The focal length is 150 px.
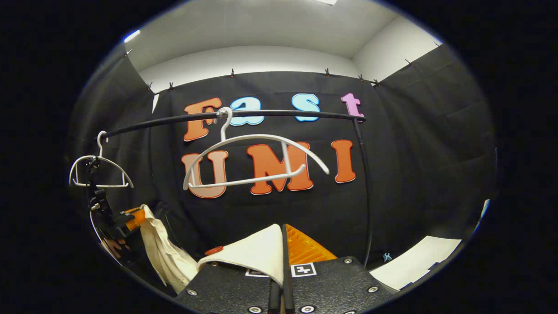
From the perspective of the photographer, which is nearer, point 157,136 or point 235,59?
point 157,136

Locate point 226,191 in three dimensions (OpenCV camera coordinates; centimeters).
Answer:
(-31.7, 23.8, 81.4)

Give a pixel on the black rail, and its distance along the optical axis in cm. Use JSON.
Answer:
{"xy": [281, 113], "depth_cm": 37.3}

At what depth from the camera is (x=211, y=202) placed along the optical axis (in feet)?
2.605

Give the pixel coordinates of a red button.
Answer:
[213,250]

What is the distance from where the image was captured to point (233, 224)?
777mm

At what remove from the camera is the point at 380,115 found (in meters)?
1.069

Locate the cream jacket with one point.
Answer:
(252, 252)

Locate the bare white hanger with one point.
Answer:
(254,162)

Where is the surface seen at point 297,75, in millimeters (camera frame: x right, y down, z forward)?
(165, -806, 1064)

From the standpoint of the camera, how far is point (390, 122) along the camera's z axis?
3.404 ft

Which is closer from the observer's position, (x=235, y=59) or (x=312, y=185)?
(x=312, y=185)

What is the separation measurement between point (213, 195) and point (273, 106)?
777 millimetres

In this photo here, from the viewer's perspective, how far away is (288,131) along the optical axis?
0.945m

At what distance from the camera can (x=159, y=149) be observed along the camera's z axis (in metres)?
0.740

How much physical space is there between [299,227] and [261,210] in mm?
270

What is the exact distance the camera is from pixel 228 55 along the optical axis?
140.6 cm

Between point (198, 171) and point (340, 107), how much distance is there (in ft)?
3.818

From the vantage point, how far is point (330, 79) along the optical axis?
3.583ft

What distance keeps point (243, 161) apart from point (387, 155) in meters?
1.139
